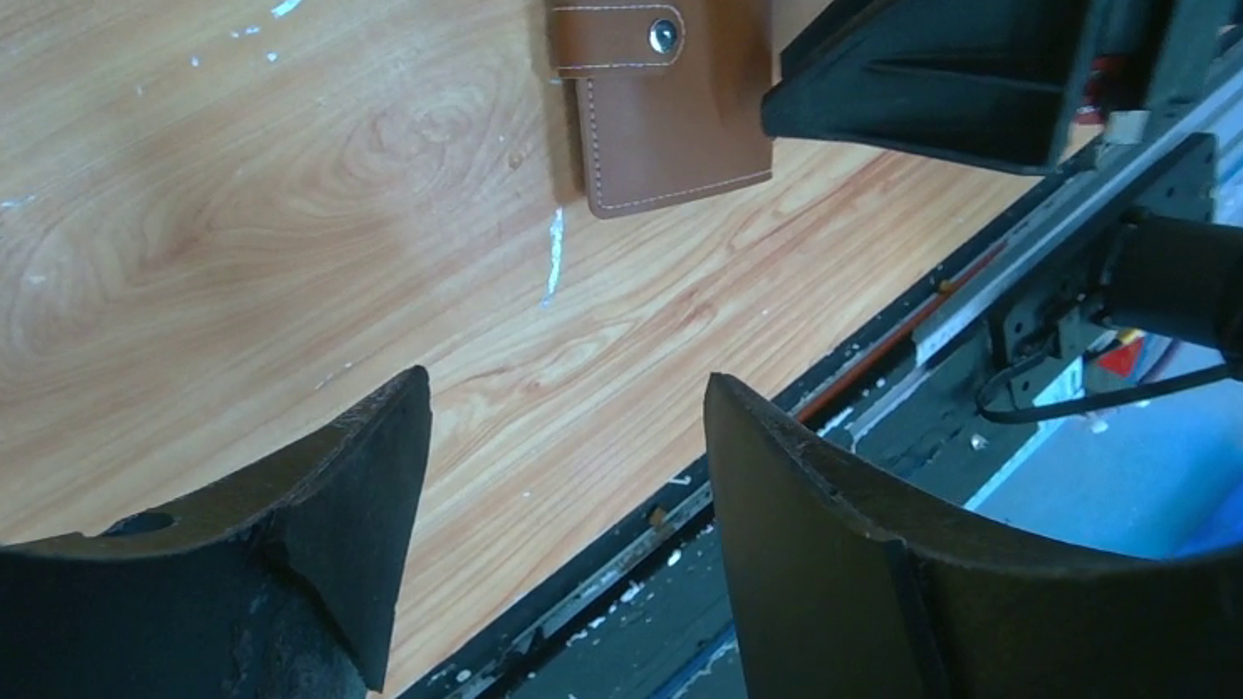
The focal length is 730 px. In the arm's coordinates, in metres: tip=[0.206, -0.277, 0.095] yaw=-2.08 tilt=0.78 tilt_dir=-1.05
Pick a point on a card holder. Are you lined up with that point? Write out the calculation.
Card holder: pixel (661, 15)
Going straight down, the gripper lands at: (437, 298)
Error right in the image ≈ 0.066 m
Error up in the image ≈ 0.085 m
Image right, in the arm's axes = (cos(yaw), sin(yaw)) = (cos(-2.08), sin(-2.08)) = (-0.487, -0.873)
Image up, in the arm's axes = (-sin(yaw), cos(yaw)) = (0.873, -0.487)
Move = error right · image right + error up · image up = 0.066 · (-0.487, -0.873) + 0.085 · (0.873, -0.487) = (0.042, -0.099) m
New position = tip + move = (0.206, -0.277) + (0.042, -0.099) = (0.248, -0.376) m
Distance to move = √(0.042² + (-0.099)²) = 0.108 m
Lined up (within 0.02 m)? 0.108 ≥ 0.02, so no
